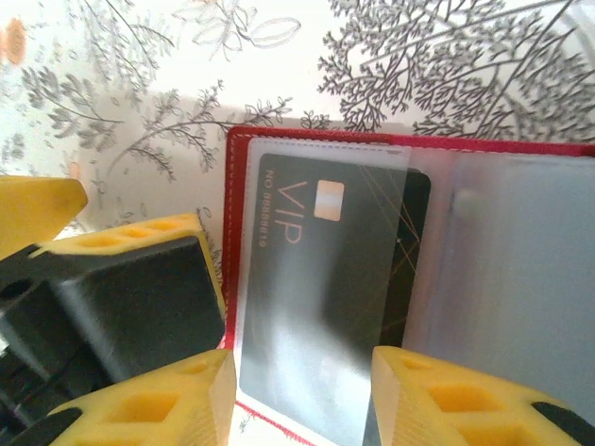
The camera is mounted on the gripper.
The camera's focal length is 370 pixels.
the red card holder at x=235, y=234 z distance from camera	0.14 metres.
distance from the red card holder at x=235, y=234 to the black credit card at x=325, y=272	0.04 metres.
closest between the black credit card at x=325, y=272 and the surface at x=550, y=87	The surface at x=550, y=87.
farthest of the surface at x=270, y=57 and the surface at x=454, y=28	The surface at x=270, y=57.
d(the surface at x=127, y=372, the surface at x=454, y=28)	0.12 metres.
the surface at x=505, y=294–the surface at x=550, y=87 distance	0.05 metres.
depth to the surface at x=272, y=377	0.13 metres.
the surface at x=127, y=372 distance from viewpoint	0.09 metres.
